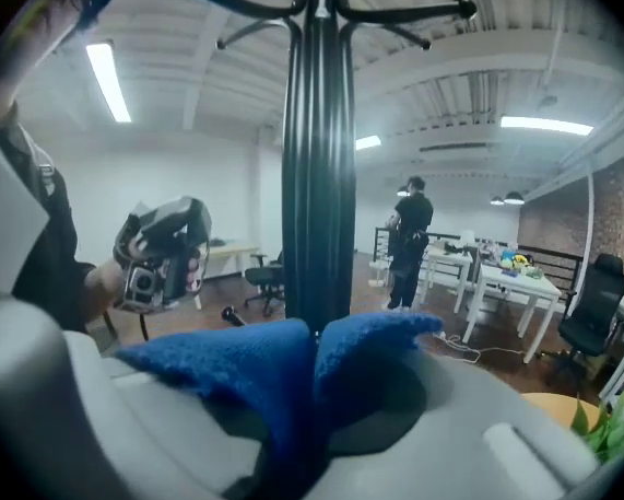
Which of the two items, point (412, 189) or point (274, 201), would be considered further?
point (274, 201)

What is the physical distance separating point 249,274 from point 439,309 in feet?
8.803

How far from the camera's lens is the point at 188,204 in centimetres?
14.2

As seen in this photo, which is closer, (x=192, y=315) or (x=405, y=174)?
(x=192, y=315)

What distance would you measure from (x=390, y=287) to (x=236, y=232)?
3017 millimetres

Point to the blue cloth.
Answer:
[256, 370]

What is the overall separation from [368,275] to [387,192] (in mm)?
2815

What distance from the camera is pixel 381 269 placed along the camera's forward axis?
353.0 cm

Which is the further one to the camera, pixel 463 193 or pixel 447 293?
pixel 463 193

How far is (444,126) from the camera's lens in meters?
2.052

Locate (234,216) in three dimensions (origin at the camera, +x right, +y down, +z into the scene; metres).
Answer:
(-1.445, -0.626, 2.902)

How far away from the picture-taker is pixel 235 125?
247.3 centimetres

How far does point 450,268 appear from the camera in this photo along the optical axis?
3.056 m

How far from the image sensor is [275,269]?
2.089m

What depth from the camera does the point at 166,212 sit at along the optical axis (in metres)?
0.138

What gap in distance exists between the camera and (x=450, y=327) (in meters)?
1.515

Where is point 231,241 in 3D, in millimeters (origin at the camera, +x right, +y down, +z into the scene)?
(-1525, -162, 2959)

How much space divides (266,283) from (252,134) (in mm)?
2798
